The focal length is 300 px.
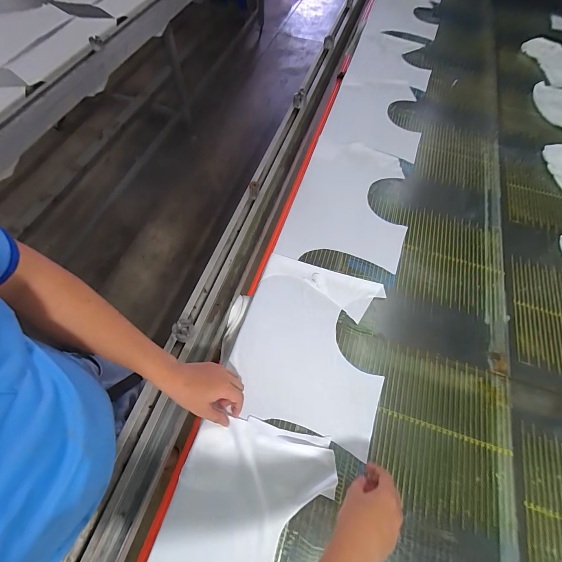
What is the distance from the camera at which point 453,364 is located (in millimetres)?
611

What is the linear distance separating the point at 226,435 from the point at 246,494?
0.095m

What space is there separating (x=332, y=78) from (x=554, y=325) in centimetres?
109.3

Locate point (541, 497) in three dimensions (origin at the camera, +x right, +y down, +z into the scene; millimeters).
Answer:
(446, 370, 506)

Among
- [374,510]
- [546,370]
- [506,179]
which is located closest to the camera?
[374,510]

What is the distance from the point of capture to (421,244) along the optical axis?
748 millimetres

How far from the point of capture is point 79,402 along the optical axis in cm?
31.6

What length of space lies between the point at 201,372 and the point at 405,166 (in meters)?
0.811

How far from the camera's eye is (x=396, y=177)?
86.5cm

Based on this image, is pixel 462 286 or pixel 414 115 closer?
pixel 462 286

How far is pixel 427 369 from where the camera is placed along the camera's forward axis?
0.609m

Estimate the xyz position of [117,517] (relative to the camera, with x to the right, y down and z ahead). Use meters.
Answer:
(-0.261, 0.379, 0.474)

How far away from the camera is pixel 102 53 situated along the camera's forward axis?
3.508 ft

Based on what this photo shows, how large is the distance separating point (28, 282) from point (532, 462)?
834mm

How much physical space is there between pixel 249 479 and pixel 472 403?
447mm

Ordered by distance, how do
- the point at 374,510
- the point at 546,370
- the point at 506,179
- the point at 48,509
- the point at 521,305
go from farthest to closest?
the point at 506,179
the point at 521,305
the point at 546,370
the point at 374,510
the point at 48,509

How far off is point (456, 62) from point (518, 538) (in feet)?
4.874

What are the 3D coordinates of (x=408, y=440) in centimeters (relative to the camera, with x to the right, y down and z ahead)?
(23.2, 29.2, 53.9)

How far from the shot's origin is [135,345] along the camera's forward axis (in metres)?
0.441

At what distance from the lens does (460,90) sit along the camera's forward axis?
109.3 cm

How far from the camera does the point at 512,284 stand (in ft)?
2.322

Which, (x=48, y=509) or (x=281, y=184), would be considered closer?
(x=48, y=509)
